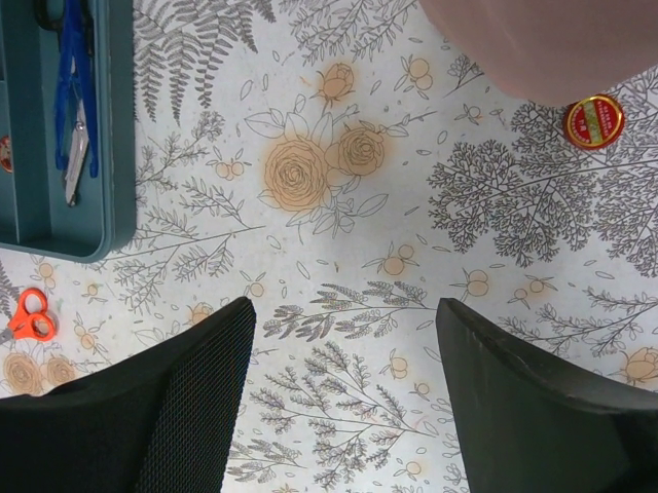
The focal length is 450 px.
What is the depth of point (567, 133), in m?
0.216
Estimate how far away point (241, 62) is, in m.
0.256
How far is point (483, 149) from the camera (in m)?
0.230
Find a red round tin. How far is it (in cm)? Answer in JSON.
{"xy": [594, 121], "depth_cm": 20.7}
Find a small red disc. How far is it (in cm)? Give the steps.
Pixel: (3, 152)
Endpoints: (2, 138), (6, 171)
Apparent span = √((6 − 2)² + (171 − 138)²) = 33 px
True span ≈ 2.3 cm
Distance = focal length × true span ÷ apparent span = 450 × 2.3 ÷ 33 = 31.4 cm
